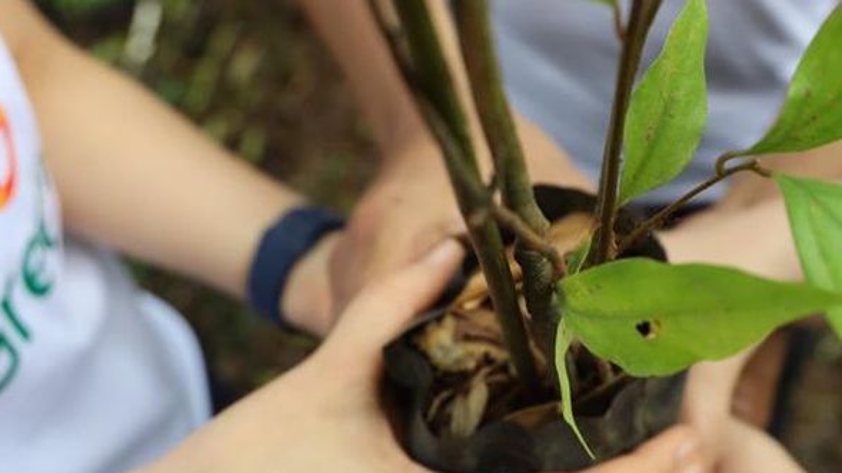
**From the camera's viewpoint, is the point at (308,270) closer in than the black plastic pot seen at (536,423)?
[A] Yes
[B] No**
[B]

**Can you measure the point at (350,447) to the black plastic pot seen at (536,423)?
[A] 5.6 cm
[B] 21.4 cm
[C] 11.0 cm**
[A]

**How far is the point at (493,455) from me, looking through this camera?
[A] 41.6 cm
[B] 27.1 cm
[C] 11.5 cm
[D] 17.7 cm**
[A]

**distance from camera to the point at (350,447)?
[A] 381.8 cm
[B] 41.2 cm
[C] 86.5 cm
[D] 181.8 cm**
[B]

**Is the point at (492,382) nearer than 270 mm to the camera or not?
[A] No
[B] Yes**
[A]

